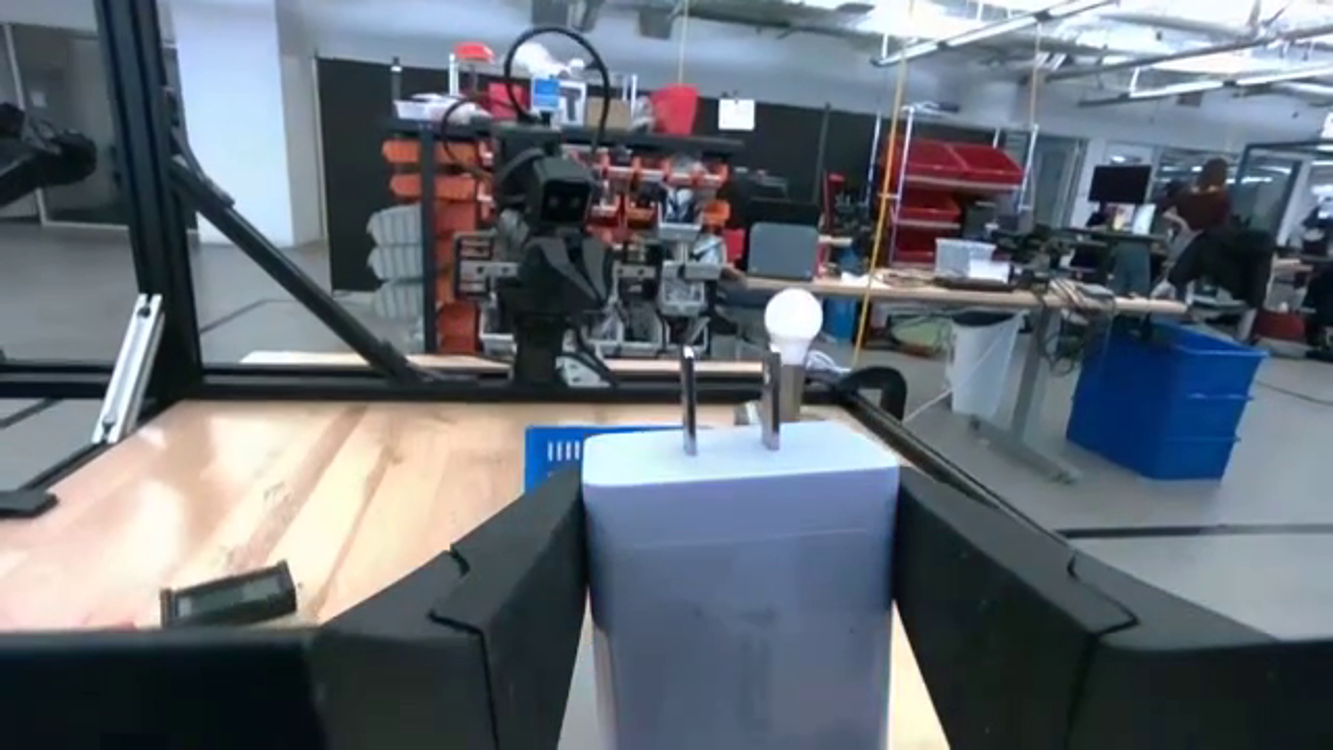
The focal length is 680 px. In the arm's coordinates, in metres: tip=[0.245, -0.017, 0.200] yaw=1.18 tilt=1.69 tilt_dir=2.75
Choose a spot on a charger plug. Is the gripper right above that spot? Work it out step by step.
Charger plug: pixel (742, 563)
Spot straight below the gripper: (734, 492)
Gap right in the image ≈ -0.001 m
Gap up in the image ≈ -0.017 m
Image right, in the arm's axes = (cos(yaw), sin(yaw)) = (cos(1.18), sin(1.18)) = (0.381, 0.925)
Image up, in the arm's axes = (-sin(yaw), cos(yaw)) = (-0.925, 0.381)
Move = gap right × image right + gap up × image up = -0.001 × (0.381, 0.925) + (-0.017) × (-0.925, 0.381) = (0.015, -0.007) m
New position = tip + move = (0.245, -0.017) + (0.015, -0.007) = (0.260, -0.024) m
Length of the move = √(0.015² + (-0.007)²) = 0.017 m
Lined up (within 0.02 m)? 0.017 < 0.02, so yes
